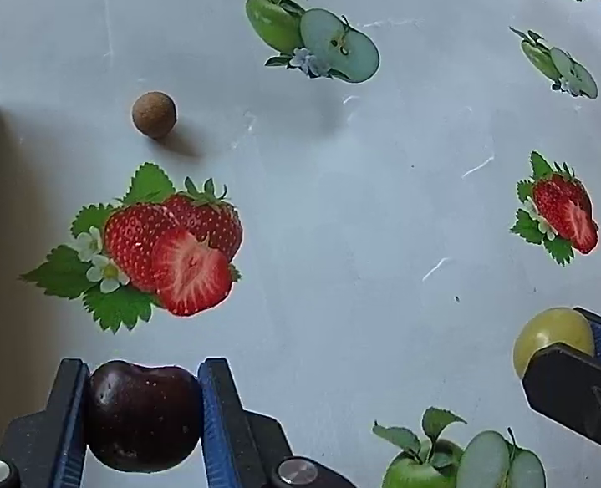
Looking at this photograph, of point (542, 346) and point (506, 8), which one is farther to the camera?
point (506, 8)

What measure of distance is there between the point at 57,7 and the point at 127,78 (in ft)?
0.203

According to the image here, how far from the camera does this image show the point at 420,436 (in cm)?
20.9

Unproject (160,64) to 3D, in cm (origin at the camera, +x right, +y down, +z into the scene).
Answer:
(-6.9, -9.5, 25.1)

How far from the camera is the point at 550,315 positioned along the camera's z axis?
140mm

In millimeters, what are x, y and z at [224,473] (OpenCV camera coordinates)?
(-11, 40, 82)

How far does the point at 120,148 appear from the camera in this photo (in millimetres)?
228

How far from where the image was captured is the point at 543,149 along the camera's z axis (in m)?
0.337

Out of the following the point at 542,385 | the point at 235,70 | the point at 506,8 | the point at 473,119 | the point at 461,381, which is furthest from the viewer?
the point at 506,8

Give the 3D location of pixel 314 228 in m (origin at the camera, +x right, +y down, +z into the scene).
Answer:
(0.007, -0.007, 0.246)

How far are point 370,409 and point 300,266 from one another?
0.071 meters

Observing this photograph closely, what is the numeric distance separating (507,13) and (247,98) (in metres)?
0.309

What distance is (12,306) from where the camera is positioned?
17.6 centimetres

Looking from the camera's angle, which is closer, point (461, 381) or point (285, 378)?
point (285, 378)

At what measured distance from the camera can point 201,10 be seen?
273mm

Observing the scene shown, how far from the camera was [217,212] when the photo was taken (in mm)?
232

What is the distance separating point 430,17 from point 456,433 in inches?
11.80

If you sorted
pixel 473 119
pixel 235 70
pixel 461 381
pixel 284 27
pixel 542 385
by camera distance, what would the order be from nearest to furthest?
pixel 542 385 < pixel 461 381 < pixel 235 70 < pixel 284 27 < pixel 473 119

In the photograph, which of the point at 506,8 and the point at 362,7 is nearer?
the point at 362,7

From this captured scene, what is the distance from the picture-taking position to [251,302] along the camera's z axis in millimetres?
216

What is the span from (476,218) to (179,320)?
17.7 centimetres

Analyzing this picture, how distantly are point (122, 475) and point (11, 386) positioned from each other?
0.175 feet

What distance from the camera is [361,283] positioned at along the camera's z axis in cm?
23.9
